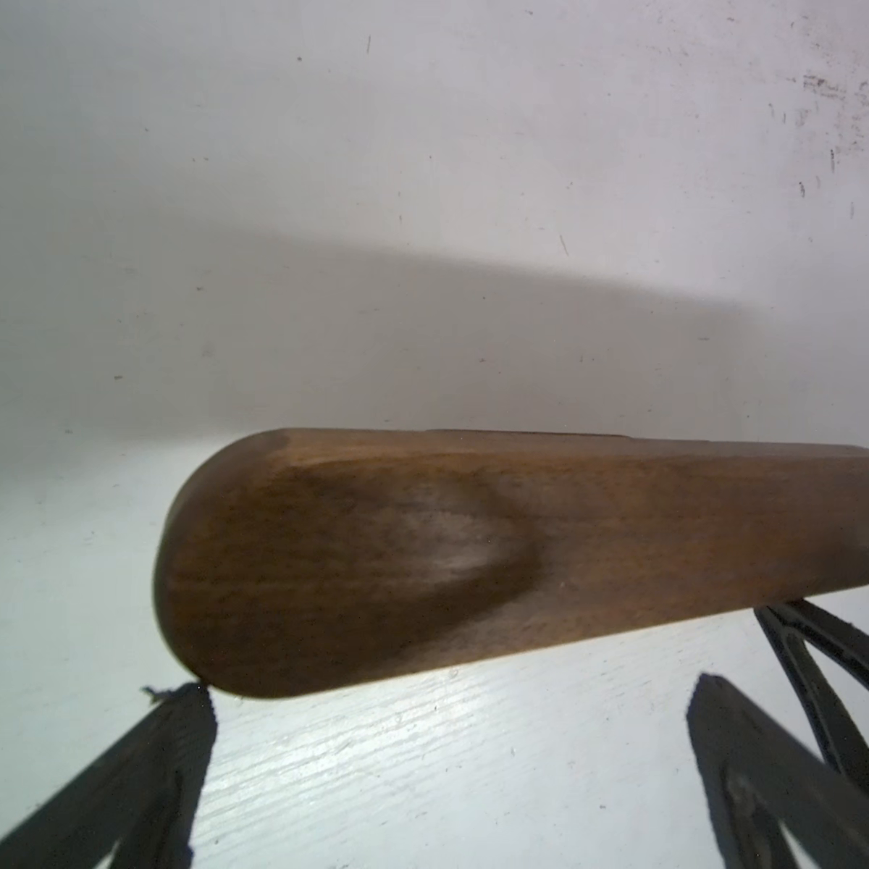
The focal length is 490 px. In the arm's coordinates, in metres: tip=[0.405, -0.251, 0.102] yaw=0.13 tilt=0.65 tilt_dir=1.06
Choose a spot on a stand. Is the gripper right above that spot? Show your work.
Stand: pixel (521, 557)
Where the gripper would land: (438, 683)
Error right in the picture ≈ 0.018 m
Error up in the picture ≈ 0.024 m
Picture right, in the arm's axes = (cos(yaw), sin(yaw)) = (cos(0.13), sin(0.13)) = (0.992, 0.130)
Picture up, in the arm's axes = (-sin(yaw), cos(yaw)) = (-0.130, 0.992)
Move = error right × picture right + error up × picture up = 0.018 × (0.992, 0.130) + 0.024 × (-0.130, 0.992) = (0.015, 0.026) m
Goal = tip + move = (0.405, -0.251) + (0.015, 0.026) = (0.420, -0.225) m
Distance to move = √(0.015² + 0.026²) = 0.030 m
Lined up (within 0.02 m)? 0.030 ≥ 0.02, so no
